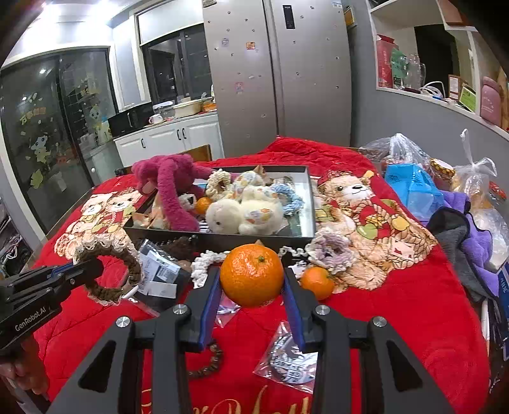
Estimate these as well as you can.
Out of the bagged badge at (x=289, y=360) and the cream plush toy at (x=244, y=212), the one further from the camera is the cream plush toy.
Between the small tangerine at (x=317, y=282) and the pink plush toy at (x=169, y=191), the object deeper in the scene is the pink plush toy.
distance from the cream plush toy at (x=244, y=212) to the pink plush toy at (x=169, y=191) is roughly 5 in
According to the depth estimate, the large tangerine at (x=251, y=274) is 4 in from the camera.
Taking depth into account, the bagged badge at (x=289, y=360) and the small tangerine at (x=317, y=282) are 3 in apart.
